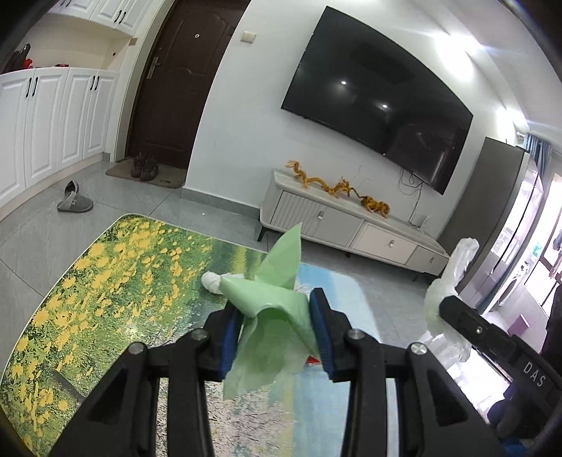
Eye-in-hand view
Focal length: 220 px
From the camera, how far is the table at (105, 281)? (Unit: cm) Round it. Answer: The camera is 25 cm from the table at (105, 281).
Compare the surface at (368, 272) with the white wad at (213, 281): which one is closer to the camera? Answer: The white wad at (213, 281), by the look of it.
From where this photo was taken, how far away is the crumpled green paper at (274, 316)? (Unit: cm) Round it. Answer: Roughly 10 cm from the viewpoint.
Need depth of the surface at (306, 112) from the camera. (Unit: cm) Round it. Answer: About 119 cm.
